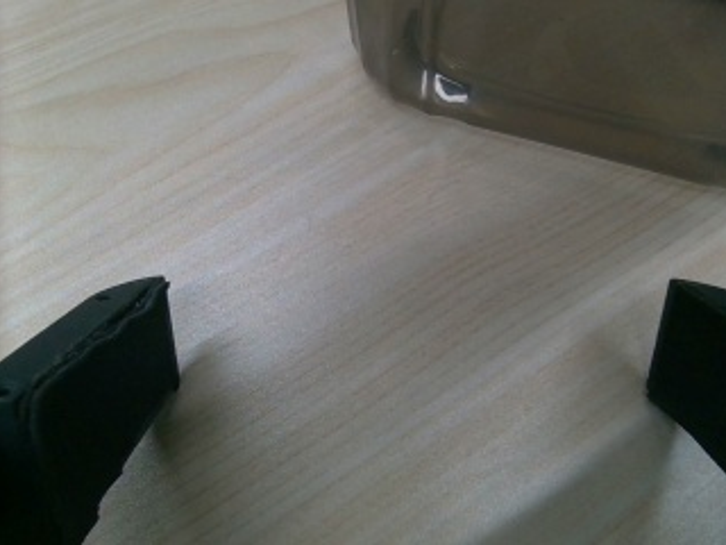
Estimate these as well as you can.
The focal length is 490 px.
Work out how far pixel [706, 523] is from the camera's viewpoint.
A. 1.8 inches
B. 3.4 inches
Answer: B.
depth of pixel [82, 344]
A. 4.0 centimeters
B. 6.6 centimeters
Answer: B.
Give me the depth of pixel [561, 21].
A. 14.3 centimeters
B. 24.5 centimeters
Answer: A.
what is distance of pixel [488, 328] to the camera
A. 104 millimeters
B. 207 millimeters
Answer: A.
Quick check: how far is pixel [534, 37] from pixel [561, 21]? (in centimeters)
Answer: 1.1 centimeters
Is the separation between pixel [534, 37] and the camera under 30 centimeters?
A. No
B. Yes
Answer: B.
